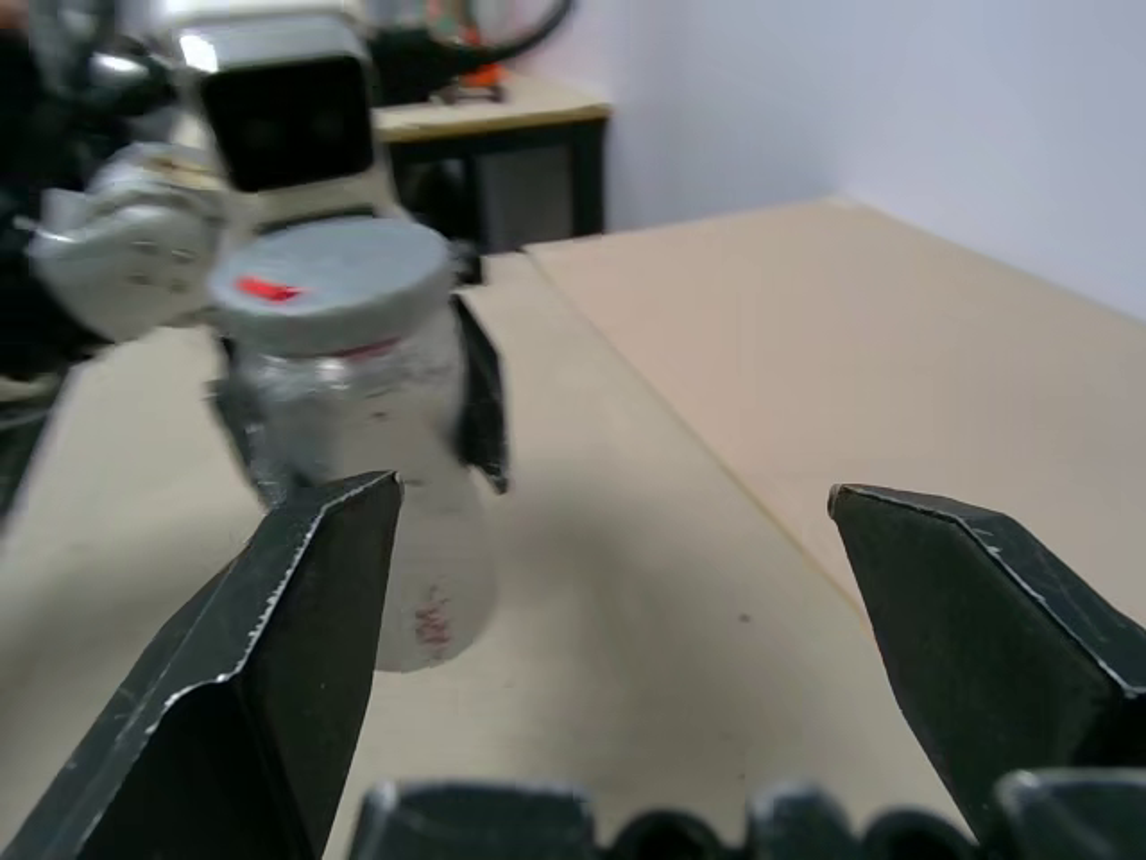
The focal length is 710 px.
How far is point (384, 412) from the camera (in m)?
0.143
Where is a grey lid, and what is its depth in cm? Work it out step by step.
Location: (335, 285)
Edge pixels: (218, 311), (449, 259)
Size in the image = √((449 - 218)² + (311 - 259)²) = 237 px
Real size ≈ 4.6 cm
Depth = focal length × real size / size in the image = 710 × 4.6 / 237 = 13.8 cm
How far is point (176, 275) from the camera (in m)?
0.247
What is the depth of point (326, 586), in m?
0.073
